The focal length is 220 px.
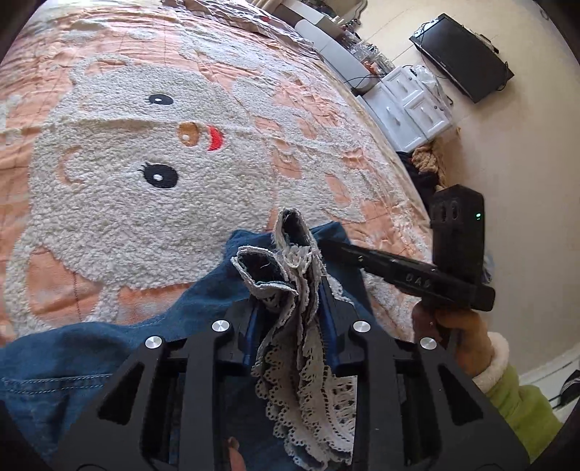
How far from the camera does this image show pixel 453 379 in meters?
0.045

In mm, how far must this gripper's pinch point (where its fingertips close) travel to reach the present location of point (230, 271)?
38

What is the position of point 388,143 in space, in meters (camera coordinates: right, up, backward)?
(0.316, 0.282, -0.625)

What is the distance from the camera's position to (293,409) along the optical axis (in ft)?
0.311

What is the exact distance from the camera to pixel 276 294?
0.320ft

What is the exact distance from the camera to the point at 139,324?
0.097 metres

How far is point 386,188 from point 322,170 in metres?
0.209

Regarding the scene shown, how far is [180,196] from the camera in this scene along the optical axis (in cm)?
15.4

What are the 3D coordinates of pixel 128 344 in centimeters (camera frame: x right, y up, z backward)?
(-7.8, -5.5, -7.7)

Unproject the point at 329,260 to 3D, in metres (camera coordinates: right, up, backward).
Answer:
(0.036, -0.026, -0.196)

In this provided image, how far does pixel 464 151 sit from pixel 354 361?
167.9cm

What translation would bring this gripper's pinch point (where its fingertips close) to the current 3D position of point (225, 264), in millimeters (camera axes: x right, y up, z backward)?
(-40, 14, -6)

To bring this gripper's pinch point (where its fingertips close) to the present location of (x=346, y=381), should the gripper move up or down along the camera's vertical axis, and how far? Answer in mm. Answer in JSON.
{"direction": "down", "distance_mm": 53}

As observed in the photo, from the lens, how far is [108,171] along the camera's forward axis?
0.121m

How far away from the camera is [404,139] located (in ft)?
3.708

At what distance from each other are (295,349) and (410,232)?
41.5cm

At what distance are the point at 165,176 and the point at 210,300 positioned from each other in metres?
0.102

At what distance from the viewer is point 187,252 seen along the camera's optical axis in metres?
0.140

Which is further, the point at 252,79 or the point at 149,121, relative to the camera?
the point at 252,79

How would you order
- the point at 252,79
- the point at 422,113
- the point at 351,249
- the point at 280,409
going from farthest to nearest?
1. the point at 422,113
2. the point at 252,79
3. the point at 351,249
4. the point at 280,409

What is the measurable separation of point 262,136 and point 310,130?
12.3cm

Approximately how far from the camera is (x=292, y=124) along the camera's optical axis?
313mm

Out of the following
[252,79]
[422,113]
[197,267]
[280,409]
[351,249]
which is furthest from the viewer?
[422,113]

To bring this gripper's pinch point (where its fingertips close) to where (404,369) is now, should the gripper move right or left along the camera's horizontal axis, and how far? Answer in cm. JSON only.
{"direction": "right", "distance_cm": 4.0}

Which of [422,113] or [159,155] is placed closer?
[159,155]

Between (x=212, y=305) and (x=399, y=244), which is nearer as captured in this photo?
(x=212, y=305)

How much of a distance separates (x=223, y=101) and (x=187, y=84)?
54 millimetres
